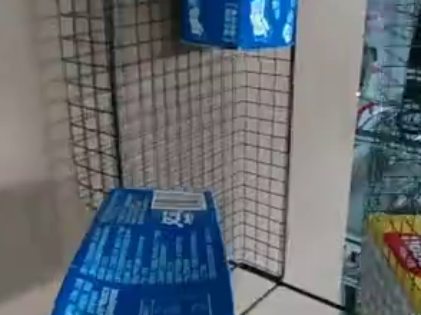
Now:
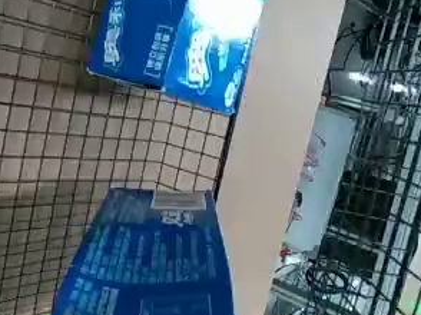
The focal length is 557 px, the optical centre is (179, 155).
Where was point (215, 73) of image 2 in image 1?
[273, 22]
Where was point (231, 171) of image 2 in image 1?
[300, 70]
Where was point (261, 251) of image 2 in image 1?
[339, 124]
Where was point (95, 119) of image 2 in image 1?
[192, 70]
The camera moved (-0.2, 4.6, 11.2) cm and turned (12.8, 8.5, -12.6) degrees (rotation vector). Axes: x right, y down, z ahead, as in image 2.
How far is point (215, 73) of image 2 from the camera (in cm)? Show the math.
Match in image 1: (273, 22)
Lens distortion: small
Corrected for the turn = (273, 22) rotated by (-12.8, -8.5, 12.6) degrees = (201, 163)
Parallax in y = 163 - 73 = 90 px
Pixels from centre = 163 - 155 = 8 px
Depth = (focal length · move down - pixels from centre · move ahead) / parallax = (557 · 4.6 - 8 · 11.2) / 90 = (2562.2 - 89.6) / 90 = 2472.6 / 90 = 27.5 cm
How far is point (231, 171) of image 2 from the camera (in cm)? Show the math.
Match in image 1: (300, 70)
Lens distortion: small
Corrected for the turn = (300, 70) rotated by (-12.8, -8.5, 12.6) degrees = (217, 214)
Parallax in y = 214 - 171 = 43 px
Pixels from centre = 214 - 155 = 59 px
Depth = (focal length · move down - pixels from centre · move ahead) / parallax = (557 · 4.6 - 59 · 11.2) / 43 = (2562.2 - 660.8) / 43 = 1901.4 / 43 = 44.2 cm
